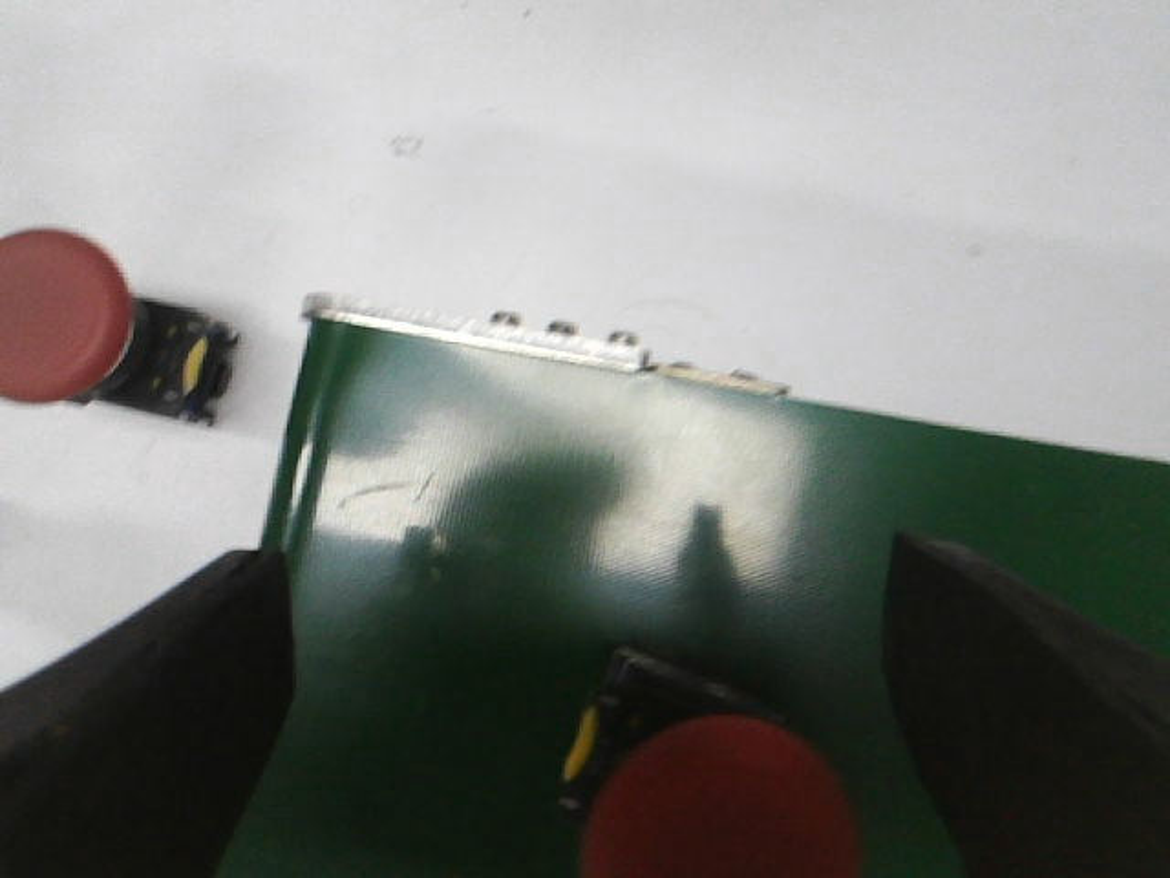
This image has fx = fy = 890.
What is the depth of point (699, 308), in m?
0.276
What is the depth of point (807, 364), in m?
0.275
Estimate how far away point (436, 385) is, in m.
0.201
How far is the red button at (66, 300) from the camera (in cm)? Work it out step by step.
Real size ≈ 3.6 cm
Edges: (66, 233), (66, 397)
Size in the image = 397 - 233 = 164 px
Depth = focal length × real size / size in the image = 890 × 3.6 / 164 = 19.5 cm
